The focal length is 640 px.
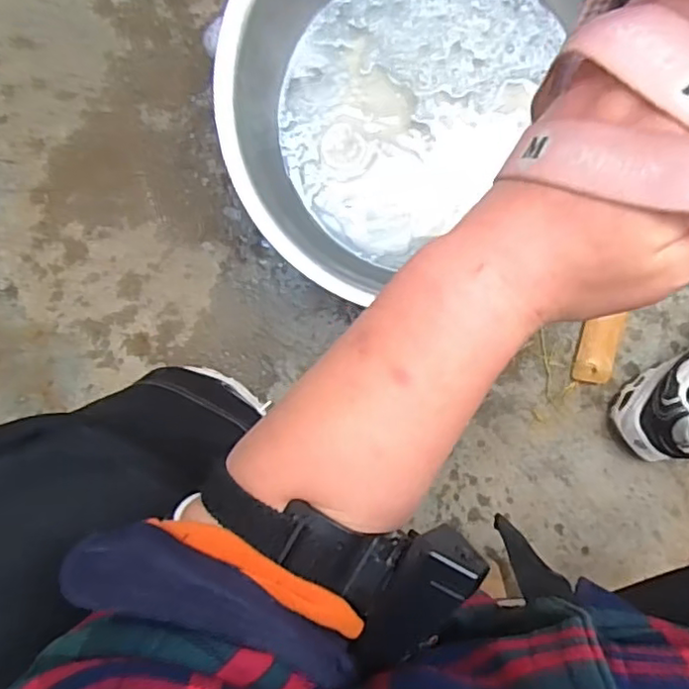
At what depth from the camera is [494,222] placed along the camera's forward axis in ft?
0.798

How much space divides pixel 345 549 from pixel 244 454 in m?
0.059

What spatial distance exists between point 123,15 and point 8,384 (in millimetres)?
401

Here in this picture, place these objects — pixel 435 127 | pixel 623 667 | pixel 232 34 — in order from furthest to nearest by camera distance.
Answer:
pixel 435 127 > pixel 232 34 > pixel 623 667

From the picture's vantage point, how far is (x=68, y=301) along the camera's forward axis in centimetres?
68.6

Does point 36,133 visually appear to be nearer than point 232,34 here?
No

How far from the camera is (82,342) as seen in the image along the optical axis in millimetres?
680

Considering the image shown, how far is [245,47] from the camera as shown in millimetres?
580

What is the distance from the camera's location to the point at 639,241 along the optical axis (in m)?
0.225

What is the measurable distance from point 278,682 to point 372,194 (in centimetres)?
50.7

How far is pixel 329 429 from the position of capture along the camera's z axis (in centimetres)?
24.7

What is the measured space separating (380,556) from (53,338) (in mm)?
542

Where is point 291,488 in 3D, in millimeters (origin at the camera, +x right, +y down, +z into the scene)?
(-21, 58, 247)

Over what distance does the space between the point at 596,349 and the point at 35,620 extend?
558 mm

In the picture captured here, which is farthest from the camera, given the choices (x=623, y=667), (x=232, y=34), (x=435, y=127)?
(x=435, y=127)

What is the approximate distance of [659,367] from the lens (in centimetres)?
64.8

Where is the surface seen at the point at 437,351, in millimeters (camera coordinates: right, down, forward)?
(36, 4, 244)

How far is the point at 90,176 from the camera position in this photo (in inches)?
26.98

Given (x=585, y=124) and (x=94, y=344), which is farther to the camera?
(x=94, y=344)

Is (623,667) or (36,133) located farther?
(36,133)

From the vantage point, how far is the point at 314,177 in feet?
2.109

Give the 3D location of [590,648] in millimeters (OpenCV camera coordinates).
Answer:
(92, 115, 227)

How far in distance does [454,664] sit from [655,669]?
76 millimetres
